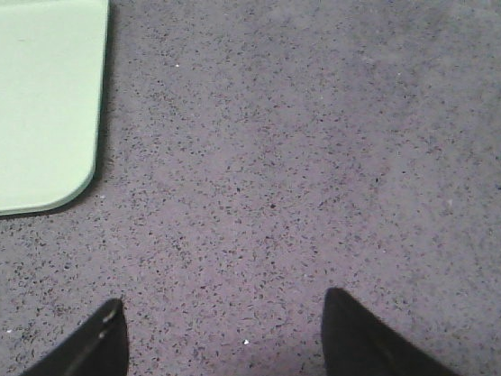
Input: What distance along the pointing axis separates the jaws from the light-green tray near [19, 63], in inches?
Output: Approximately 12.4 in.
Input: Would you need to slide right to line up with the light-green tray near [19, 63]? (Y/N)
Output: N
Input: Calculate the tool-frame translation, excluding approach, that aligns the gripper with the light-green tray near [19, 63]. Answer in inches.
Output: Left by 7.2 in and up by 2.0 in.
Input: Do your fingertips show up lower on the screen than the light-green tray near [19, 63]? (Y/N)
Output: Y.
